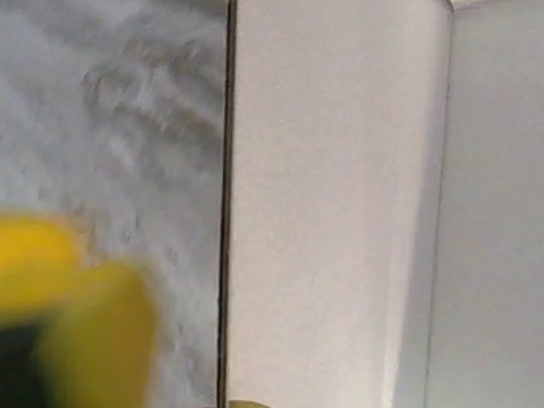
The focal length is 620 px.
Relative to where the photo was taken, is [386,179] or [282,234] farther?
[386,179]

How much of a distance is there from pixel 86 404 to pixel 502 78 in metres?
0.185

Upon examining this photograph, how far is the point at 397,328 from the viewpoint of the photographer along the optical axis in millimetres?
224

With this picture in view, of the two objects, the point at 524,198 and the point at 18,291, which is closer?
the point at 18,291

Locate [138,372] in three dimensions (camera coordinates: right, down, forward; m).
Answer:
(-0.023, 0.029, 0.105)

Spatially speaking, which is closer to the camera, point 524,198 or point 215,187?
point 524,198

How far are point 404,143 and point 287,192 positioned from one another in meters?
0.060

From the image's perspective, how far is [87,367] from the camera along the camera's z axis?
0.281 ft

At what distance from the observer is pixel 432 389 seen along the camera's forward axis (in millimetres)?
241

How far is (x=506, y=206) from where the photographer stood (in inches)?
8.81

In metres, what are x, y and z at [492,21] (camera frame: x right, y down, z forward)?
(0.075, -0.063, 0.219)

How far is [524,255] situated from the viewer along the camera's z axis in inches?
8.81

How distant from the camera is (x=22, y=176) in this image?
0.289 meters

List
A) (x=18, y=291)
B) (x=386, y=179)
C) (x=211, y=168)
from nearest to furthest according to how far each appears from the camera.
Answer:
(x=18, y=291) → (x=386, y=179) → (x=211, y=168)

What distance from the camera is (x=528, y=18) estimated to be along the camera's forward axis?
0.214 meters

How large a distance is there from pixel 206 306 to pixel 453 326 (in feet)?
0.332

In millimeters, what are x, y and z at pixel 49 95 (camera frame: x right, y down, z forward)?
(-103, -50, 278)

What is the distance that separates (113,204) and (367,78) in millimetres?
137

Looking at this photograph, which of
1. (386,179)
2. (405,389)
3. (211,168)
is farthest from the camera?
(211,168)

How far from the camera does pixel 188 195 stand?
264 mm

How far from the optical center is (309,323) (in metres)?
0.185

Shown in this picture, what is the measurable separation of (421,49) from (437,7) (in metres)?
0.017

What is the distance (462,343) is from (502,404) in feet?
0.084
